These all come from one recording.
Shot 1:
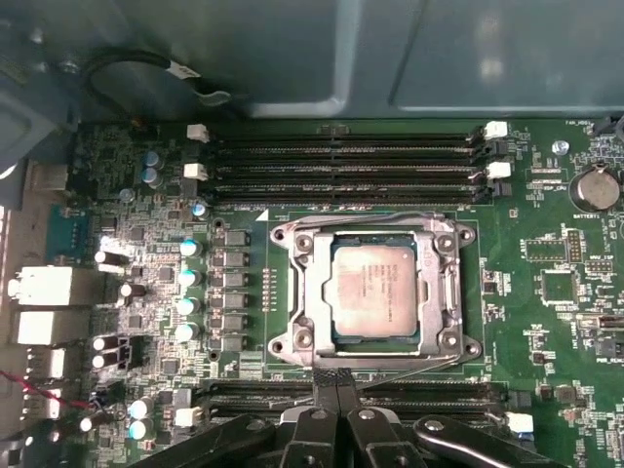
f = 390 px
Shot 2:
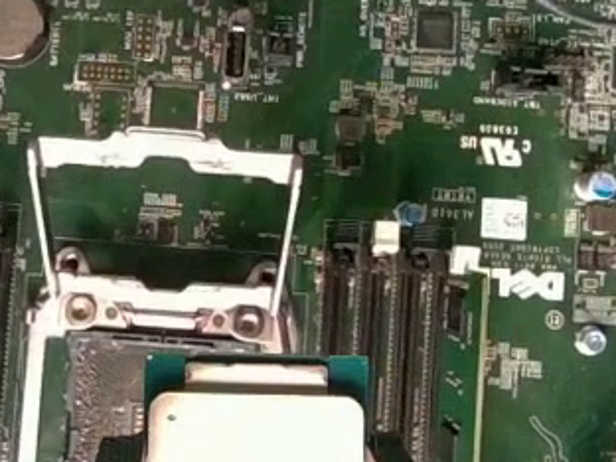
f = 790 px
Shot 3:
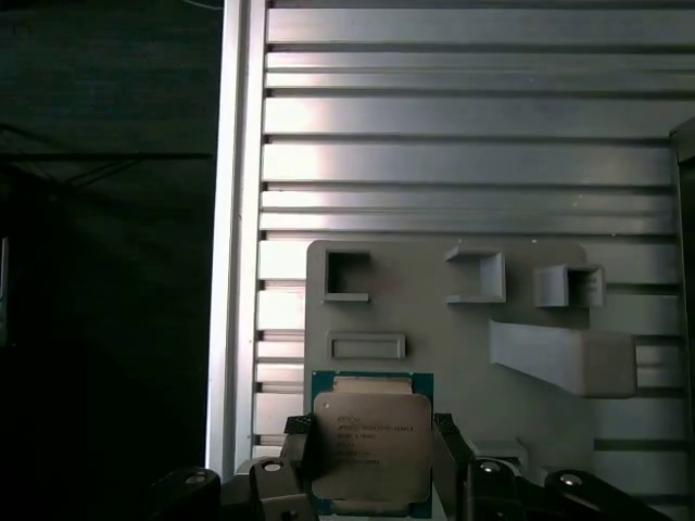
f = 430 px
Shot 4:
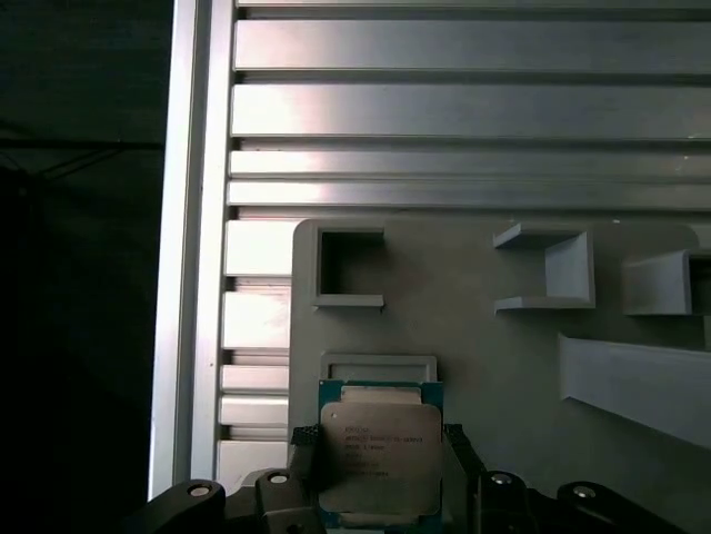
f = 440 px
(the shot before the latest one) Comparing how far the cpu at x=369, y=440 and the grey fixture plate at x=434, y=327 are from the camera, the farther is the grey fixture plate.
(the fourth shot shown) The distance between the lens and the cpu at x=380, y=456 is 152 mm.
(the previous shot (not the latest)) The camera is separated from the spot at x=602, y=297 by 291 mm.
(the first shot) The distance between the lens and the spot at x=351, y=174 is 197 mm.
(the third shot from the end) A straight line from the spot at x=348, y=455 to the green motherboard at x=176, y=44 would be 131 mm long.
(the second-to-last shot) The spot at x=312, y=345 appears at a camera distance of 329 mm.
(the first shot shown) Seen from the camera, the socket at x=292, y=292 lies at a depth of 189 mm.
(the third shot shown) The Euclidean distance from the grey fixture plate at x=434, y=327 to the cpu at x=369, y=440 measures 187 mm.
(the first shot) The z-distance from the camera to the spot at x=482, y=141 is 193 mm.
